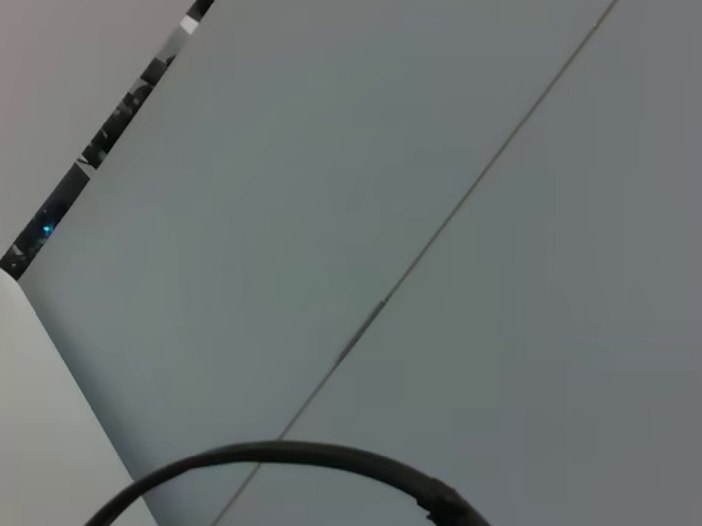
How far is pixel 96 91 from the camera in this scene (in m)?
0.77

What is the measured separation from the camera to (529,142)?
0.52 meters

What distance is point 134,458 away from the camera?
622 millimetres

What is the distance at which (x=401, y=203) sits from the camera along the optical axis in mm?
565

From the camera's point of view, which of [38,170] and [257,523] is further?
[38,170]

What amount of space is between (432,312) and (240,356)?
0.501 ft

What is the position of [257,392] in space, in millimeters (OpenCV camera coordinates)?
(-60, 83, 574)

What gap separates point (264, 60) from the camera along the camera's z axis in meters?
0.73

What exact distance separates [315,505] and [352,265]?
15.1cm

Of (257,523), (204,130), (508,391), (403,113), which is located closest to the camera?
(508,391)

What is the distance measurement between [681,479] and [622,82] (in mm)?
218

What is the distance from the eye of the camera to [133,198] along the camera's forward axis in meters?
0.77

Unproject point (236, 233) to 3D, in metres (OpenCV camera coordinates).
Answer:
(-0.084, -0.022, 0.660)

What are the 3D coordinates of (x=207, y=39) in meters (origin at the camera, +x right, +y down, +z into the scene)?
(-0.126, -0.197, 0.802)

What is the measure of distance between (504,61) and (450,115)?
0.04m

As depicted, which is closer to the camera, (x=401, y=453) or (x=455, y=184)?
(x=401, y=453)

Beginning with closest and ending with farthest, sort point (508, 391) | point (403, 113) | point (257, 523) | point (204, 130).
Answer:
point (508, 391), point (257, 523), point (403, 113), point (204, 130)

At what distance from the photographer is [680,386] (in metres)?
0.40

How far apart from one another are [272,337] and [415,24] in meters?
0.24

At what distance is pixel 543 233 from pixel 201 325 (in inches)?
10.43

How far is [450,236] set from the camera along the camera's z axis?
529 mm

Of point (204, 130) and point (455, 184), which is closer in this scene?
point (455, 184)

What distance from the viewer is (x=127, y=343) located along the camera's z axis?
2.256 feet
